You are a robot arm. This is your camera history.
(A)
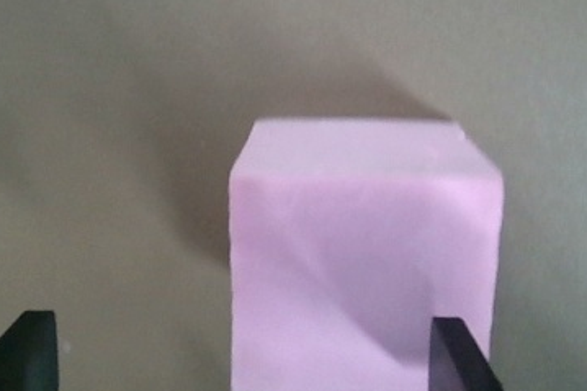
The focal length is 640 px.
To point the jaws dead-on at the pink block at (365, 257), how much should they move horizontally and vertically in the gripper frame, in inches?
right 1.1, up 1.1
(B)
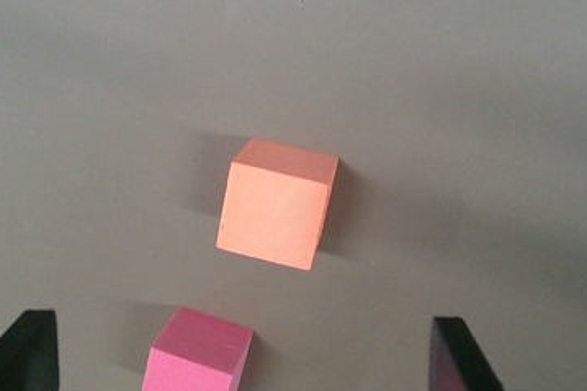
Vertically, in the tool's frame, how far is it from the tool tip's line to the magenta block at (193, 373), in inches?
down 5.6
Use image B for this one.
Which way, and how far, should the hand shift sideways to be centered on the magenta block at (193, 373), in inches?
left 2.1
